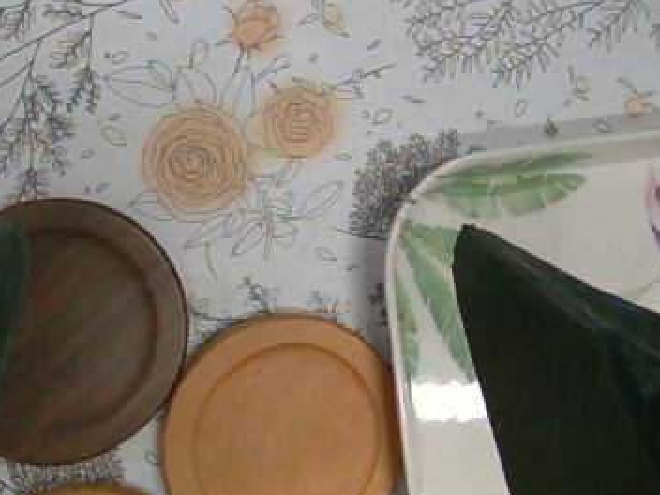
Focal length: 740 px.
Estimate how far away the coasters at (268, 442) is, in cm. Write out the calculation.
Physical span ≈ 8.6 cm
Edge pixels: (160, 455), (394, 428)
Apparent span = √((394 − 160)² + (455 − 428)²) = 236 px
Distance = focal length × physical span / apparent span = 740 × 8.6 / 236 = 27.0 cm
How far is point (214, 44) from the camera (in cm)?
27.2
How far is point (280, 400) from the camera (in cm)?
26.3
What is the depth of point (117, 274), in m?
0.254
